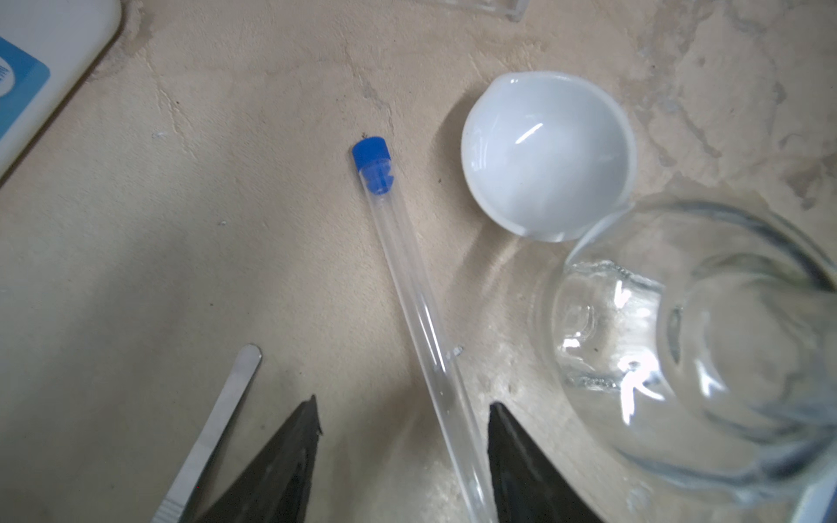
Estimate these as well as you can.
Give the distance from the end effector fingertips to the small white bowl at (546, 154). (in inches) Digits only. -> 4.5
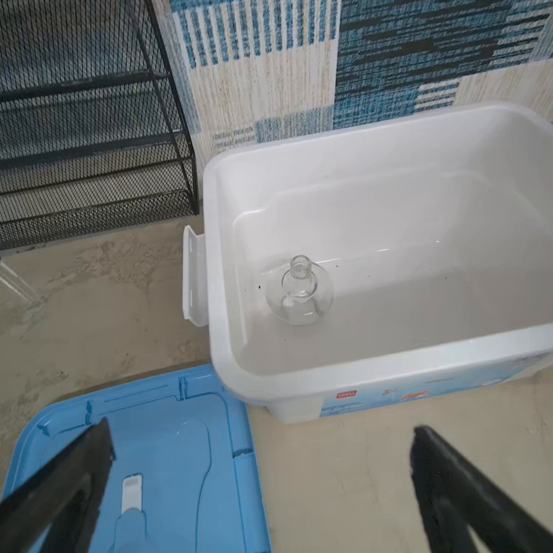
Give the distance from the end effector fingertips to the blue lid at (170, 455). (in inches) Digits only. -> 10.4
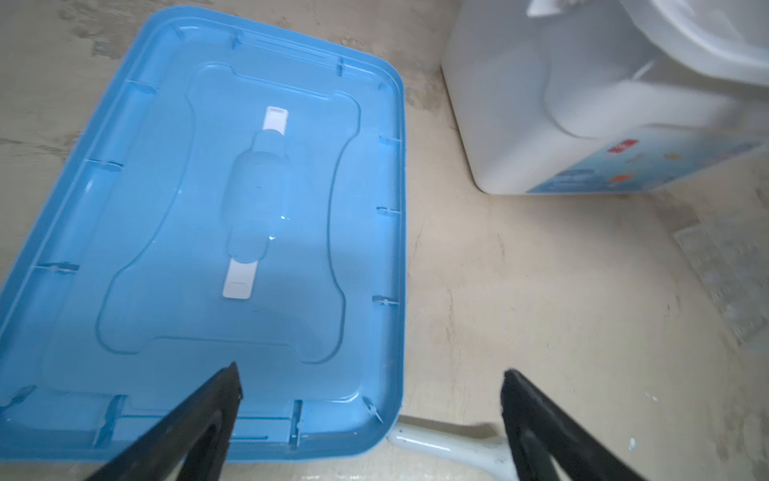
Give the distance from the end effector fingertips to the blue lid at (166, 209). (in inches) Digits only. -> 7.7
